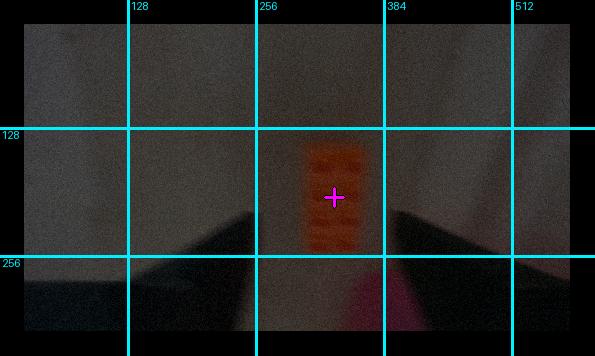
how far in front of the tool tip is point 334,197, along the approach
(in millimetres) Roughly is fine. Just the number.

39

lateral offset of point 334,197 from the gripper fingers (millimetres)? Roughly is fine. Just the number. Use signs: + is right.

+9

